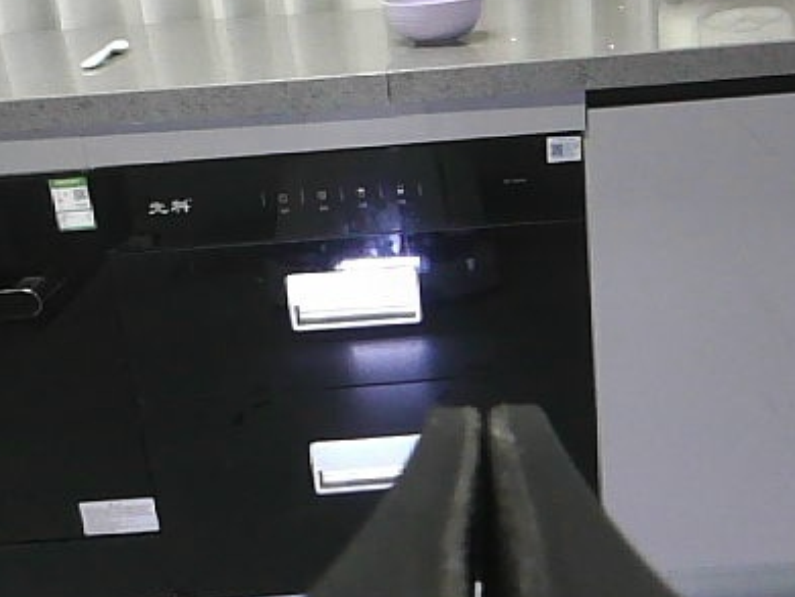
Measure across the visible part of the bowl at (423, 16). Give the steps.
True size ≈ 11.5 cm
Endpoints: (388, 16), (478, 16)
Size in the image = 478 - 388 = 90 px
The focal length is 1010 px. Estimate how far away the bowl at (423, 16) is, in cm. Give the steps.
Distance from the camera = focal length × true size / size in the image = 1010 × 11.5 / 90 = 129.1 cm
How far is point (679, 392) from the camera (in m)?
1.32
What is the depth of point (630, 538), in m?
1.40
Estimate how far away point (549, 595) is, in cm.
7.8
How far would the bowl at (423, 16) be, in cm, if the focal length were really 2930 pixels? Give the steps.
Distance from the camera = focal length × true size / size in the image = 2930 × 11.5 / 90 = 374.4 cm
